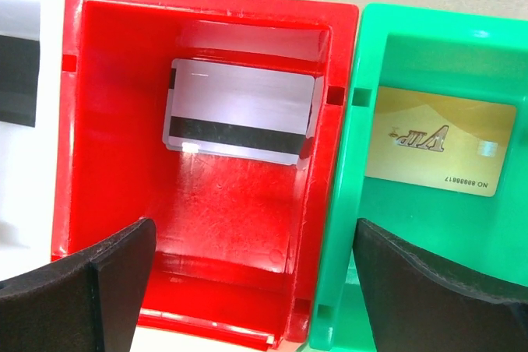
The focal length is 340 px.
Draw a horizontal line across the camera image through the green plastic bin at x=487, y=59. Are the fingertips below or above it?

Below

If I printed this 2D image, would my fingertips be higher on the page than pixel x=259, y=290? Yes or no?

Yes

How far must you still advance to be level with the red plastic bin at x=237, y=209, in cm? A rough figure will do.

4 cm

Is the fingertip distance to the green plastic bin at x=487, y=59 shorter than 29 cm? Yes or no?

Yes

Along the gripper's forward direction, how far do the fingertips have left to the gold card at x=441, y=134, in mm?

69 mm

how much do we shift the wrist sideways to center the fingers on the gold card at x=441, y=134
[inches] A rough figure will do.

Right: 4 in

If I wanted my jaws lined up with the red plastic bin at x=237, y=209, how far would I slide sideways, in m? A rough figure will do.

Left: 0.01 m

